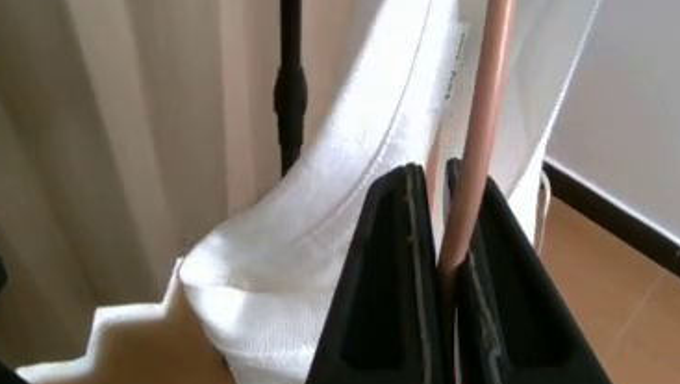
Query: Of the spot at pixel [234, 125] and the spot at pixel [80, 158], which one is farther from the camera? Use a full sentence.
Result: As for the spot at pixel [80, 158] and the spot at pixel [234, 125], the farther away is the spot at pixel [234, 125].
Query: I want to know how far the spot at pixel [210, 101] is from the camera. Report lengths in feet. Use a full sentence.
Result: The camera depth at the spot at pixel [210, 101] is 3.7 feet.
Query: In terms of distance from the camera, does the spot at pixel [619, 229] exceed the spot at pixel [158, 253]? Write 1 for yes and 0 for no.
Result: 1
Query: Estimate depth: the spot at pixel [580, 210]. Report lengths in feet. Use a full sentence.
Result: By my estimate, the spot at pixel [580, 210] is 5.3 feet from the camera.
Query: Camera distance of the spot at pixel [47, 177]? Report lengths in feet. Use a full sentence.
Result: The range from the camera to the spot at pixel [47, 177] is 3.3 feet.
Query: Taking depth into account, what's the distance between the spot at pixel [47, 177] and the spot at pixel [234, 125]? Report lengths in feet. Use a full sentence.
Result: The distance from the spot at pixel [47, 177] to the spot at pixel [234, 125] is 1.1 feet.
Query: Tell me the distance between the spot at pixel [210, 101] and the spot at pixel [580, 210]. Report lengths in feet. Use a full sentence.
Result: From the spot at pixel [210, 101] to the spot at pixel [580, 210] it is 3.5 feet.
